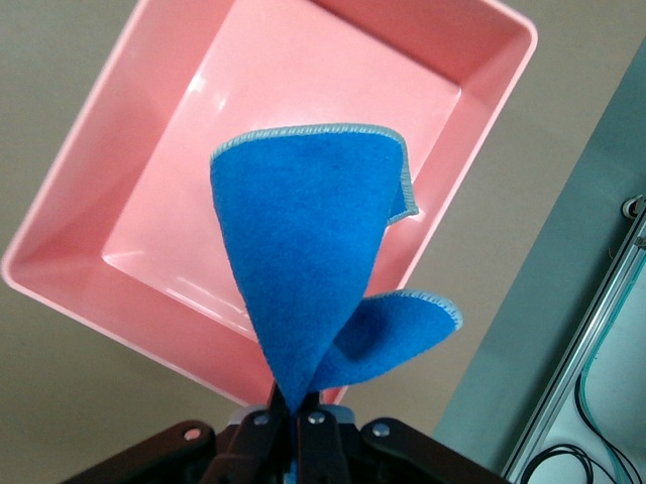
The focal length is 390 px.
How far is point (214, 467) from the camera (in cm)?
8.9
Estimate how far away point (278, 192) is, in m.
0.136
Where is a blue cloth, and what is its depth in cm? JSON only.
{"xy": [308, 197], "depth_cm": 13.7}
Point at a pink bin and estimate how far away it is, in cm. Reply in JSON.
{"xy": [117, 247], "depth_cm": 35.5}
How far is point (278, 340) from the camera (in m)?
0.124
